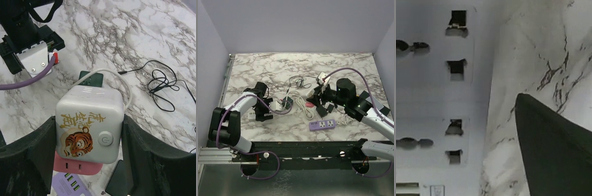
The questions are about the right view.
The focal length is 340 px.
What's the camera's distance to point (x=423, y=83) in cm? 12
Is point (x=423, y=102) or the strip near (x=417, y=10) the nearer one? strip near (x=417, y=10)
Estimate the distance between the camera and point (x=584, y=114). Use cm. 19
What's the camera's distance to point (x=421, y=95) in cm? 13
How much is the distance from the strip near (x=417, y=10) to point (x=423, y=102) in cm? 4
